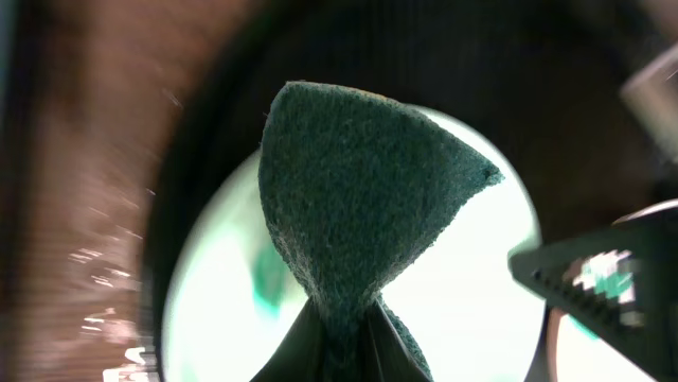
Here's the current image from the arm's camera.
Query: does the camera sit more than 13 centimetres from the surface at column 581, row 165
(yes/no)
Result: Yes.
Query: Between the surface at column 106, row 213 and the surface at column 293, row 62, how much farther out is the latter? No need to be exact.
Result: 2 centimetres.
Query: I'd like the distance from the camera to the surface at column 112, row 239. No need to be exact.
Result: 14 centimetres.
